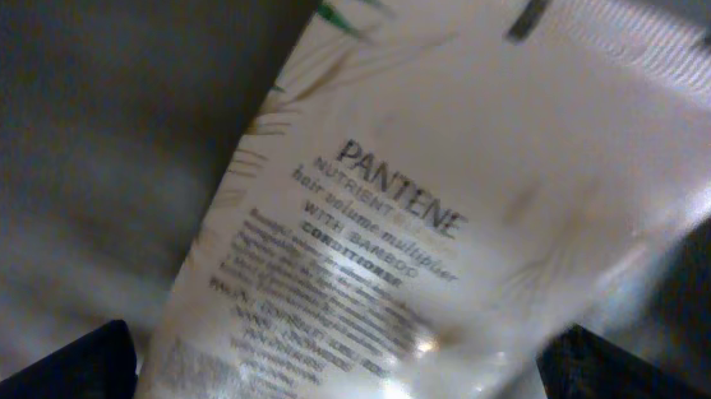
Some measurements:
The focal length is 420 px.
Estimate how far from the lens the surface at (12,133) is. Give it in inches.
roughly 4.0 inches
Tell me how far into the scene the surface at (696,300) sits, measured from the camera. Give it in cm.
roughly 9.6 centimeters
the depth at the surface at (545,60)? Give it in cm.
roughly 8.0 centimeters
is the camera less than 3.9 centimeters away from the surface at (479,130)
no
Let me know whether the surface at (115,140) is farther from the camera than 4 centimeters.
yes
